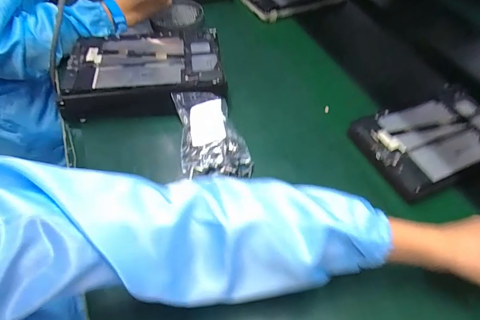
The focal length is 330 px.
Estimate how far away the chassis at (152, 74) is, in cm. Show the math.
Edge pixels: (57, 79), (222, 66)
Physical size ≈ 28.4 cm
Size in pixels = √((222 − 57)² + (79 − 66)²) = 166 px
Depth = focal length × physical size ÷ size in pixels = 330 × 28.4 ÷ 166 = 56.5 cm
